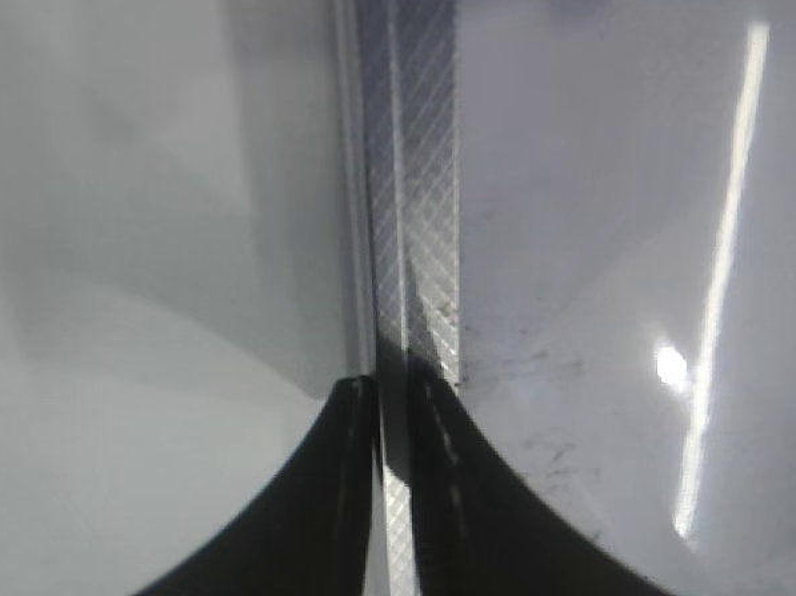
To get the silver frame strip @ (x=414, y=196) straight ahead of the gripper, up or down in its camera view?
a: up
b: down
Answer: a
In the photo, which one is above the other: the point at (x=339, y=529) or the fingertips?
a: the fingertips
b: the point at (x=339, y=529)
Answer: a
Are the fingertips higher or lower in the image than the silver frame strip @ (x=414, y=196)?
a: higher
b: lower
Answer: b
